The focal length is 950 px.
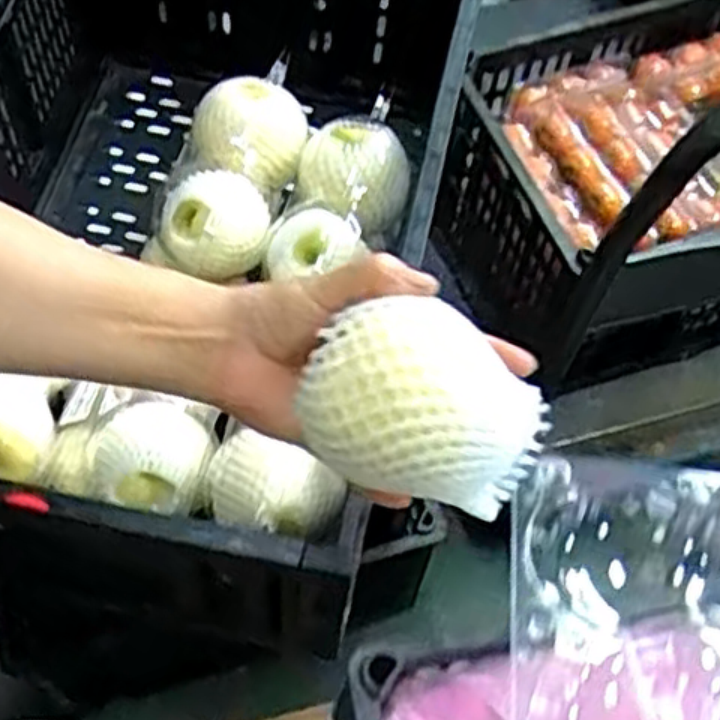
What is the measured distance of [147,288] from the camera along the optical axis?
0.440m

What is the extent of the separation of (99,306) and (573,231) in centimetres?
71.7

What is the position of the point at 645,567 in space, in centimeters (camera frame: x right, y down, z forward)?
(15.3, 11.2, 51.5)

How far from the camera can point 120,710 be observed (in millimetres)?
1199

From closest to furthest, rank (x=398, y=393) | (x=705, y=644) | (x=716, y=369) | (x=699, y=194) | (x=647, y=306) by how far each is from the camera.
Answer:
(x=398, y=393), (x=705, y=644), (x=647, y=306), (x=699, y=194), (x=716, y=369)

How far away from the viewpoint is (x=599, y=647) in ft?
1.653

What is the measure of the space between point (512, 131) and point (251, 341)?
77.6 centimetres

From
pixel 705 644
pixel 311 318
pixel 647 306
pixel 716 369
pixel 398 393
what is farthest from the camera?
pixel 716 369

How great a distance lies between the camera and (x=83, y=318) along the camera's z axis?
16.80 inches

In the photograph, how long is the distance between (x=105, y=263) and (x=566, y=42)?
82.8 cm

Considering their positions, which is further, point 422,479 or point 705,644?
point 705,644

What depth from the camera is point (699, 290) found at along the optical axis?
0.936m

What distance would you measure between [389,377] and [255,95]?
0.476 metres

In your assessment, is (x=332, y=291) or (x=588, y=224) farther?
(x=588, y=224)

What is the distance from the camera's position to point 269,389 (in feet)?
1.458

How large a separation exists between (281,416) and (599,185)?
741 mm

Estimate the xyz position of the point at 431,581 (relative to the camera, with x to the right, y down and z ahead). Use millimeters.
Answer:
(77, 242, 1034)

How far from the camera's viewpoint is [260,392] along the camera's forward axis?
443 millimetres

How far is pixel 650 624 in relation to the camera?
1.722 feet

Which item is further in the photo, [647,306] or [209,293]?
[647,306]

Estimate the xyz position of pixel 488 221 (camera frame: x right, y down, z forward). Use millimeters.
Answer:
(158, -171, 1197)

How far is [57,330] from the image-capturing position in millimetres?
428

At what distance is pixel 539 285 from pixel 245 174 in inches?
18.20
